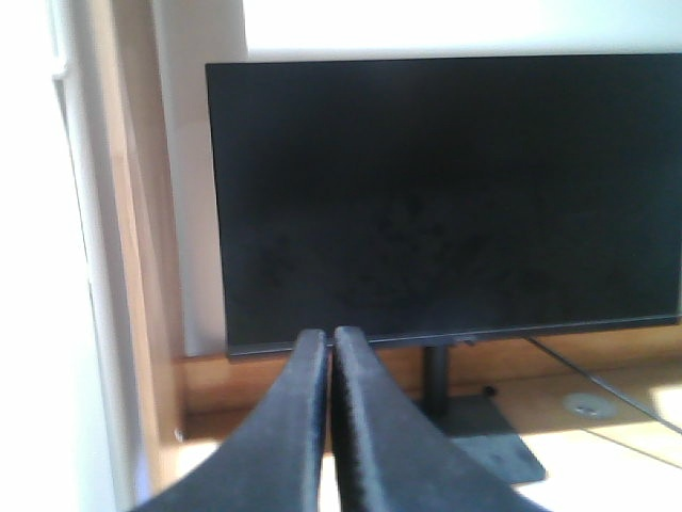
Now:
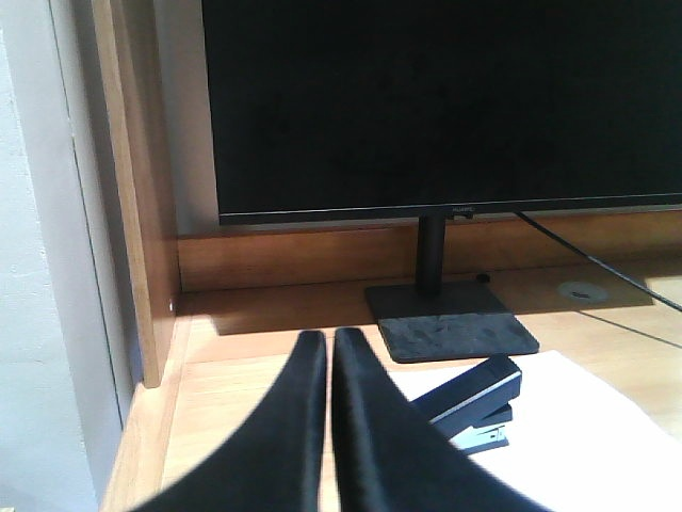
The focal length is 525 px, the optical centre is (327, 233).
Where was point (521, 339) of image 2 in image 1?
[529, 467]
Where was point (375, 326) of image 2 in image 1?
hidden
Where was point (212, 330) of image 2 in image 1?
hidden
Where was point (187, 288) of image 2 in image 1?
[193, 410]
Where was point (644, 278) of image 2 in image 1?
[647, 389]
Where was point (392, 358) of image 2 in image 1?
hidden
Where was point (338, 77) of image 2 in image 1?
[339, 220]
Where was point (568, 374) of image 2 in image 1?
[578, 509]
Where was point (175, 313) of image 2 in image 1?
[183, 442]
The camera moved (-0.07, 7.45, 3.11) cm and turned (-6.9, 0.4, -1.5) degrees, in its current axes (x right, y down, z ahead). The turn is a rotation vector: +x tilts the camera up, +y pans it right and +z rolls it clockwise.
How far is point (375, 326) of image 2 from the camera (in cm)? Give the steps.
In image 1: hidden, so can't triangulate
Depth by eye ≈ 62.3 cm
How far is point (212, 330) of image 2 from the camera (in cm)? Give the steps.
In image 1: hidden, so can't triangulate
Depth by eye ≈ 62.4 cm
